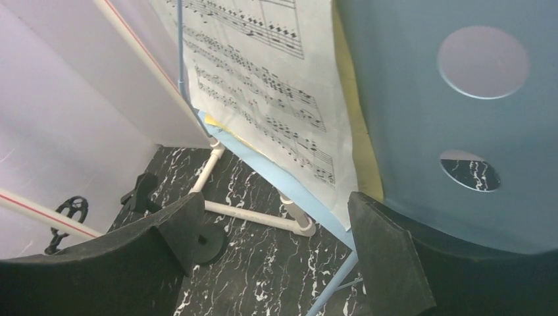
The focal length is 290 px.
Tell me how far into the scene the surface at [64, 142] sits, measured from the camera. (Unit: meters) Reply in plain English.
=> Relative to the camera, the surface at [64, 142] sits at a depth of 0.813 meters.
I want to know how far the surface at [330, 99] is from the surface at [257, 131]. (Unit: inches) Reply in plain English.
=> A string stretched from the surface at [330, 99] to the surface at [257, 131] would measure 4.1 inches.
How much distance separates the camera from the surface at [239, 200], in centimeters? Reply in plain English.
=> The camera sees the surface at [239, 200] at a depth of 78.3 centimeters.
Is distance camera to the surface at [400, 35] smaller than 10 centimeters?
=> yes
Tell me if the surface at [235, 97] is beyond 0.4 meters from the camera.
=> no
